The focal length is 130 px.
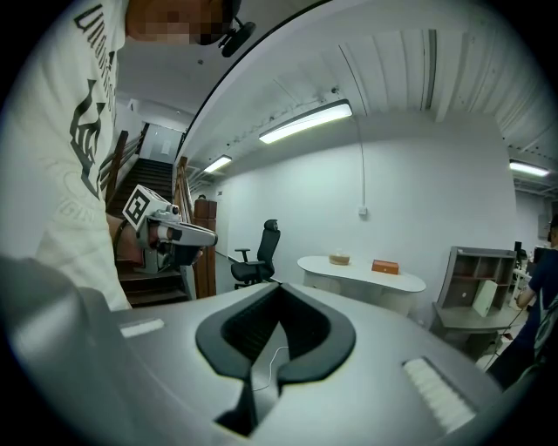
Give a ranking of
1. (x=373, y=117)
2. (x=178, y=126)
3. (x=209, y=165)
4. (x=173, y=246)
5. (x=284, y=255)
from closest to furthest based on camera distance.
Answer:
(x=173, y=246)
(x=373, y=117)
(x=284, y=255)
(x=209, y=165)
(x=178, y=126)

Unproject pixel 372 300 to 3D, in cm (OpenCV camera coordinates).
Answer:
(104.7, 92.1, 120.5)

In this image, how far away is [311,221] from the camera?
5.862 ft

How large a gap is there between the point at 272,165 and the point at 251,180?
0.637 metres

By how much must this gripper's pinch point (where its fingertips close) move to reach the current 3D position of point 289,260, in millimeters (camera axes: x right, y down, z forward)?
(136, 583, 1898)

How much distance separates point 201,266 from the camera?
96.4 cm

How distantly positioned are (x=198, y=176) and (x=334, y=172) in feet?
13.000

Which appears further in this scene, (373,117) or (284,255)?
(284,255)

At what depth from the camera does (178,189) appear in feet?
7.383

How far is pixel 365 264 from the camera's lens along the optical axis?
4.094 feet

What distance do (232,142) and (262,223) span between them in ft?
5.534

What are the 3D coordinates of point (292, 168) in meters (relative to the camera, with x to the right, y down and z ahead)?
(0.173, -0.825, 2.021)

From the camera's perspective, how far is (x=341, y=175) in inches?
60.04

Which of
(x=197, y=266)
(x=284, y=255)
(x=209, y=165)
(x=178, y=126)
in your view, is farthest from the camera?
(x=178, y=126)

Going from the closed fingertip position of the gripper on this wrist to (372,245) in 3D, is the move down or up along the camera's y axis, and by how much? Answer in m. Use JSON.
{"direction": "down", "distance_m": 0.222}

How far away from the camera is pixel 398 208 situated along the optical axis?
3.619ft

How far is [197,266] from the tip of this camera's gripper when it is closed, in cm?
112.2

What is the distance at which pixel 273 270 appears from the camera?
1.798m

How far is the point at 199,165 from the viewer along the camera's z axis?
127.05 inches

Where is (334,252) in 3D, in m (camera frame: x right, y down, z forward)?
(0.657, 0.399, 1.559)

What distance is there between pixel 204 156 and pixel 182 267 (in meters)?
2.671

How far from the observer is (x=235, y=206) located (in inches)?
122.57

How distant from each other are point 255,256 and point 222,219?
68.17 inches

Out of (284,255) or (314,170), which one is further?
(284,255)

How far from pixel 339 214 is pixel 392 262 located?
31.27 inches

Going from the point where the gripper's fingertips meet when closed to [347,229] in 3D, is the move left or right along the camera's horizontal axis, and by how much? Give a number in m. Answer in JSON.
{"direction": "right", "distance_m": 0.786}

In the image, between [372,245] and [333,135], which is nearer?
[372,245]
